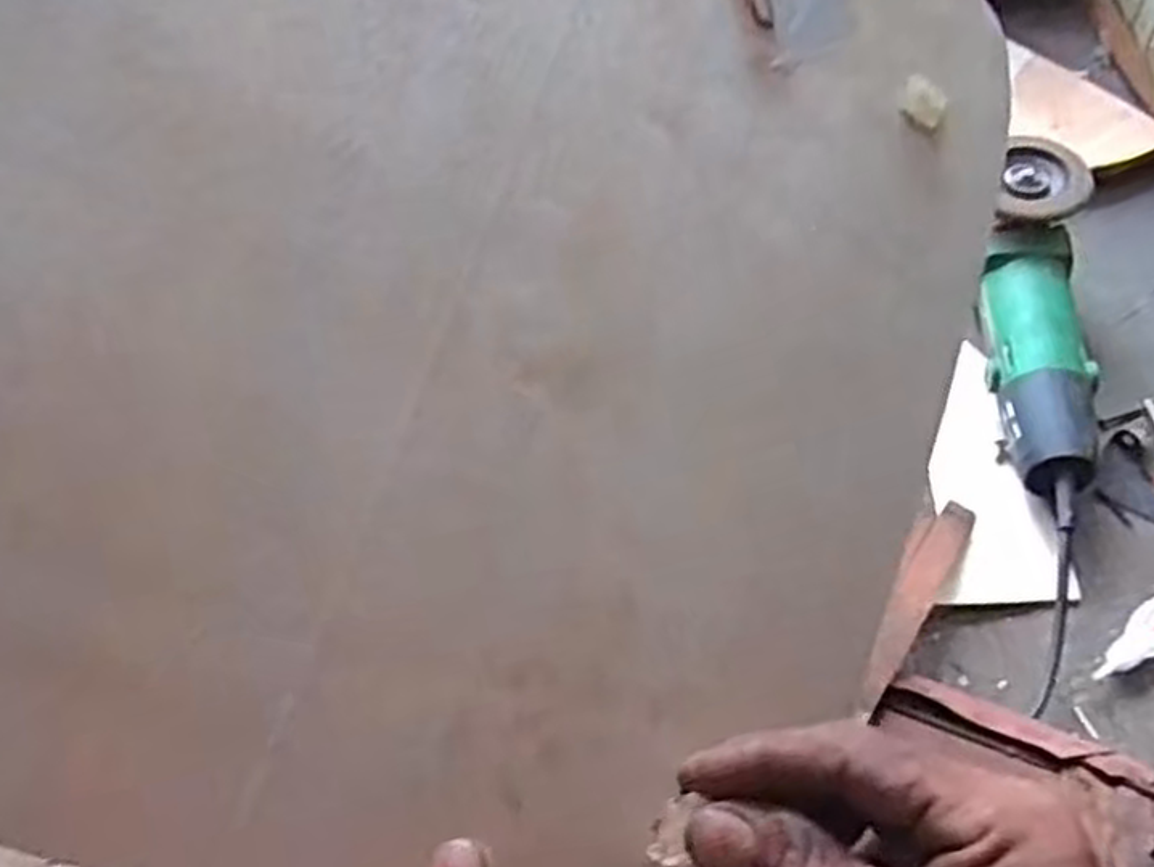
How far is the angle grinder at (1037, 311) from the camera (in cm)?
75.5
